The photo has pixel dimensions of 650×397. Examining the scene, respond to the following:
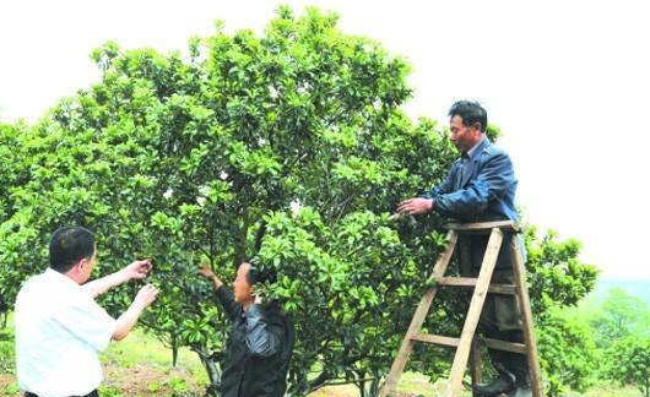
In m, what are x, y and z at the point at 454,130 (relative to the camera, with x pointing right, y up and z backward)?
(1.31, 0.69, -6.23)

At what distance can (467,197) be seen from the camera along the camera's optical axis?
5.75 meters

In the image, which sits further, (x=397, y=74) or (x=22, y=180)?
(x=22, y=180)

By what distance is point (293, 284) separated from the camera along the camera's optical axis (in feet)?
17.2

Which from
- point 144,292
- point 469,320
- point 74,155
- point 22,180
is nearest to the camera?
point 144,292

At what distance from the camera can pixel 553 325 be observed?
2036 centimetres

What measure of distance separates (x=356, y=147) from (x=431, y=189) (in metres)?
0.96

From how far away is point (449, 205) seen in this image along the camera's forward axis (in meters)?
5.81

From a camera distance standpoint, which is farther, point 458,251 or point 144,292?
point 458,251

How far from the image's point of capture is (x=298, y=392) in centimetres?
735

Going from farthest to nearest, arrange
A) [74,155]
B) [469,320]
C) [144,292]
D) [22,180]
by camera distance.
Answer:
[22,180] → [74,155] → [469,320] → [144,292]

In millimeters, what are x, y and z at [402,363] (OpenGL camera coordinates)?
(775, -1643, -6062)

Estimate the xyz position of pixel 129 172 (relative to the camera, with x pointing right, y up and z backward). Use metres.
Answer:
(-2.13, 0.29, -6.60)

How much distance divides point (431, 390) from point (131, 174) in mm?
15339

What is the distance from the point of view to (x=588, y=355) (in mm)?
21837

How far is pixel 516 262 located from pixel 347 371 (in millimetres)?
2343

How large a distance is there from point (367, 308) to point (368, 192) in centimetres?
123

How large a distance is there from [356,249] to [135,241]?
7.52 ft

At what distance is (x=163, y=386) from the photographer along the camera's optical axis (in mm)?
12439

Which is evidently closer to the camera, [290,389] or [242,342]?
[242,342]

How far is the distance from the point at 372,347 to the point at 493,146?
8.65 feet

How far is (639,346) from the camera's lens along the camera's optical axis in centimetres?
2192

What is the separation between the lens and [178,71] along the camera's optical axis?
7.75 m
